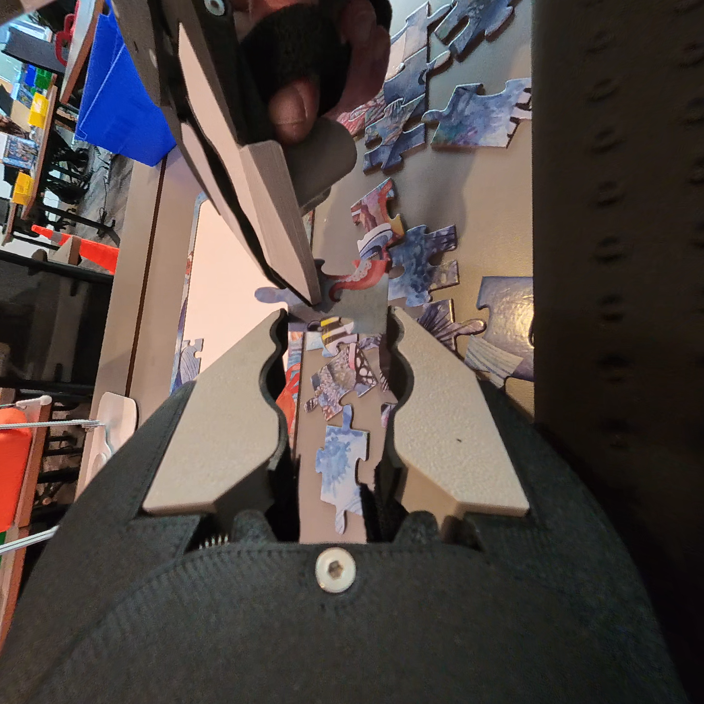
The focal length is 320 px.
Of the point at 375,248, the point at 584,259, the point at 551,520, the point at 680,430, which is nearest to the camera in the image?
the point at 551,520

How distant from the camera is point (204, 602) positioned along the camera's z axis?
46 millimetres

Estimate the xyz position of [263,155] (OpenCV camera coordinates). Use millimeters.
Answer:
(-32, -70, 112)

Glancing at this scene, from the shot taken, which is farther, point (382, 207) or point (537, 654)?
point (382, 207)

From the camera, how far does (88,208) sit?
4505 mm

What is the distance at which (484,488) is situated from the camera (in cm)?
6.7

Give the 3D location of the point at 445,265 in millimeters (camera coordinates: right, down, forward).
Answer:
(50, -48, 179)

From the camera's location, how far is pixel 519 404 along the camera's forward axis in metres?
0.149

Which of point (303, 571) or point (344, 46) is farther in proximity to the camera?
point (344, 46)

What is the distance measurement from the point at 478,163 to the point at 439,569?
0.629ft

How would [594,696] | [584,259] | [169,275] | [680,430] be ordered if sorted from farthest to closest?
[169,275] > [584,259] > [680,430] > [594,696]

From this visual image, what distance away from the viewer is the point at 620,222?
11.9 cm

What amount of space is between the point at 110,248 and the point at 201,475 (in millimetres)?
3533

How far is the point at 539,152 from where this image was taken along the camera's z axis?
148mm

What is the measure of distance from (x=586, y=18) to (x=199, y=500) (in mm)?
219

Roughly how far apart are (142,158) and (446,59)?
1.674 ft

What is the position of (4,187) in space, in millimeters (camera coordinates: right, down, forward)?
(-5199, -2452, 4529)

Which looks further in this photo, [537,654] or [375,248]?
[375,248]

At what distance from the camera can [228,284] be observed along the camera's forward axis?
0.317 meters

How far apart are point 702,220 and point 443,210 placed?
10.6 centimetres

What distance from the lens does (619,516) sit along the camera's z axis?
11.0cm

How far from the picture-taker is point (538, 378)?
0.458 feet

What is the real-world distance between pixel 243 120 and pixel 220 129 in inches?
0.50
